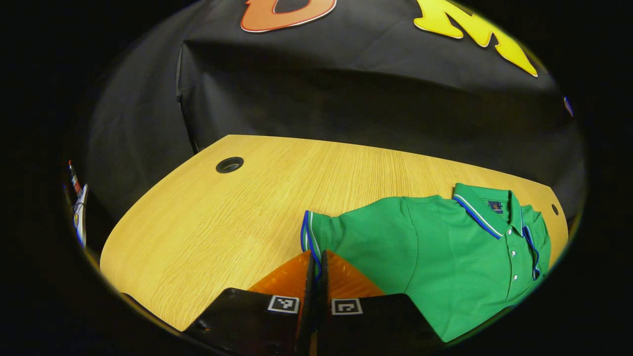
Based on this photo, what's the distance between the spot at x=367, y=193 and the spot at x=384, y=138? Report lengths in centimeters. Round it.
Around 18 cm

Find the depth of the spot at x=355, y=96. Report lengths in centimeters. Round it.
Around 25 cm

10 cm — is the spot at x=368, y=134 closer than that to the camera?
Nope

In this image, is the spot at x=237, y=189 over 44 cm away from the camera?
Nope

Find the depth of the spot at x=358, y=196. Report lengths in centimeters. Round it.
Around 18 cm

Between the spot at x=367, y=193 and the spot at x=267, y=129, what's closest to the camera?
The spot at x=367, y=193

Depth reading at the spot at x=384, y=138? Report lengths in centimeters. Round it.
Around 29 cm

